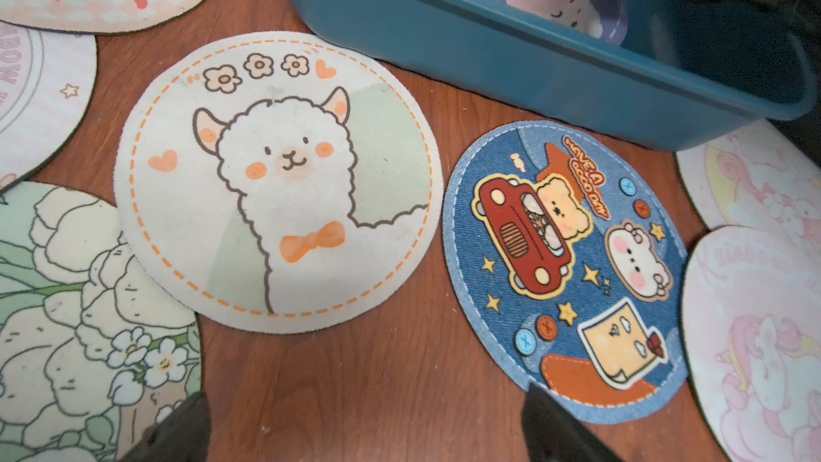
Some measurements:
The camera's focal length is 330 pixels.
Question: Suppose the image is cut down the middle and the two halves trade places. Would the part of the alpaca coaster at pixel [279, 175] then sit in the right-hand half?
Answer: yes

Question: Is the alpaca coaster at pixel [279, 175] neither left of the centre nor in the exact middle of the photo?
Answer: no

